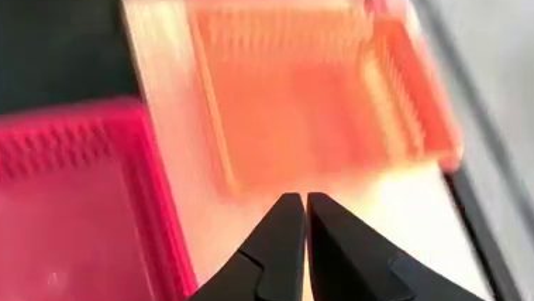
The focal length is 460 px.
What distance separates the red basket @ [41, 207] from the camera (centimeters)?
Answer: 26.8 centimeters
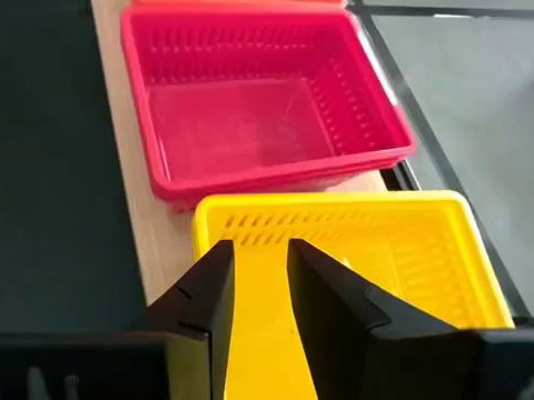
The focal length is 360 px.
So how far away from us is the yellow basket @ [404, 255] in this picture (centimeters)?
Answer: 23.2 centimeters
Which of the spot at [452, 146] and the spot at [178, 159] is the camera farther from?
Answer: The spot at [452, 146]
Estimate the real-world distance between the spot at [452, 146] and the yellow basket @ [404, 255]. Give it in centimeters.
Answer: 164.7 centimeters
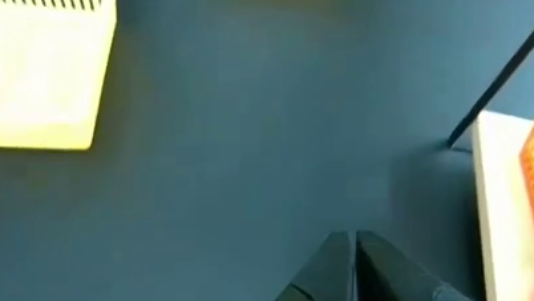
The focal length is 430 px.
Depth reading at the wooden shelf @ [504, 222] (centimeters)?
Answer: 26.3 centimeters
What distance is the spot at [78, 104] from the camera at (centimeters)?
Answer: 28.3 centimeters
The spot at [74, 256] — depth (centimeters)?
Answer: 27.7 centimeters
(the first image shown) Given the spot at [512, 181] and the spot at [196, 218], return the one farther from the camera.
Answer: The spot at [512, 181]
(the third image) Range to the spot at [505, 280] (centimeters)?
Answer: 24.3 centimeters
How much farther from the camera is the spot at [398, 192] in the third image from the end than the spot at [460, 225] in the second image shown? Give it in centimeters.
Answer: 11.0 centimeters
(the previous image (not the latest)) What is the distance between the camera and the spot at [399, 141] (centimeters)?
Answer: 22.0 centimeters
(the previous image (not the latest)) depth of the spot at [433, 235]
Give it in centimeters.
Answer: 21.6 centimeters
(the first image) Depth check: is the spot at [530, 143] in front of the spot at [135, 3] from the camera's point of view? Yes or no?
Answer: No
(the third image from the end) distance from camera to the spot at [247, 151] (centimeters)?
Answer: 30.2 centimeters
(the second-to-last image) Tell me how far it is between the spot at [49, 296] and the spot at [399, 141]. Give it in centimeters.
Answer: 23.6 centimeters
